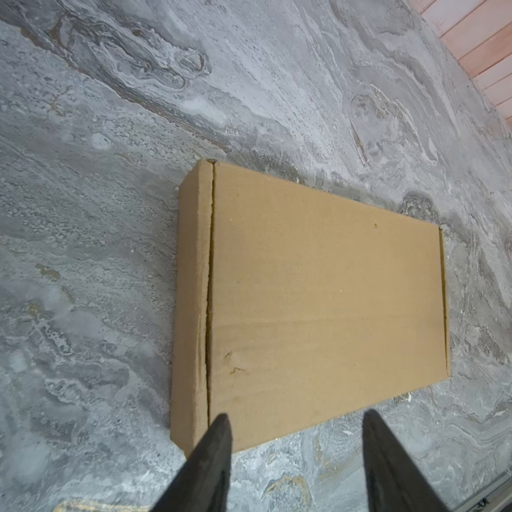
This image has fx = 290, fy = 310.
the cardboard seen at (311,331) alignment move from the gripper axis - right by 1.3 cm / down by 4.5 cm
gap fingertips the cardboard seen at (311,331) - 11.1 cm
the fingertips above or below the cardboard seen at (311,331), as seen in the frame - below
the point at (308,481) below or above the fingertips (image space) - below
